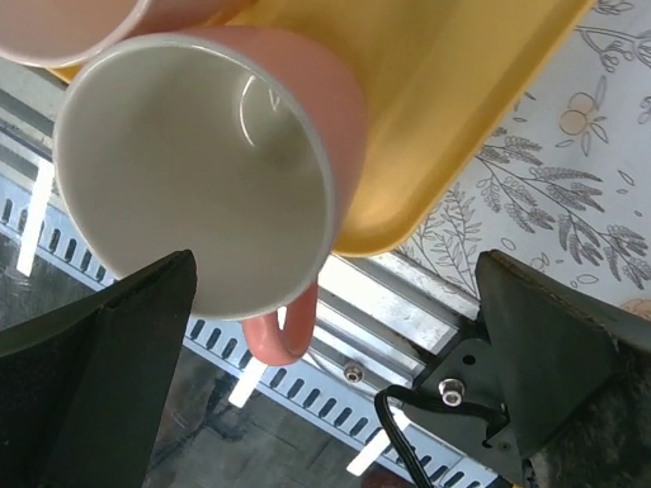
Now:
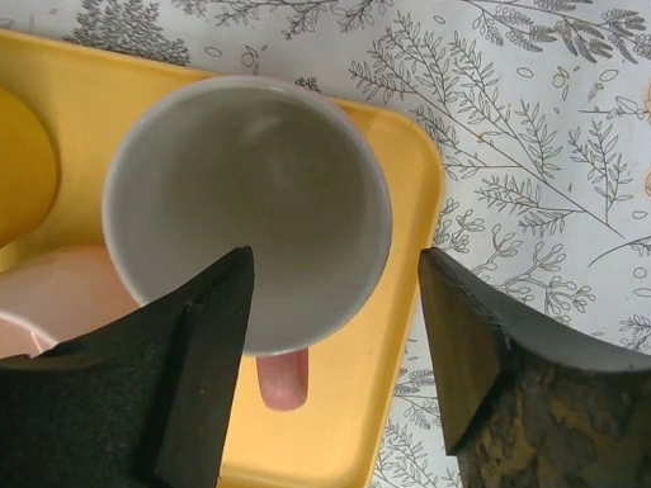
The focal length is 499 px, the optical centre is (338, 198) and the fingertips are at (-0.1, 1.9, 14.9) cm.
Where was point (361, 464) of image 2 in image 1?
[403, 219]
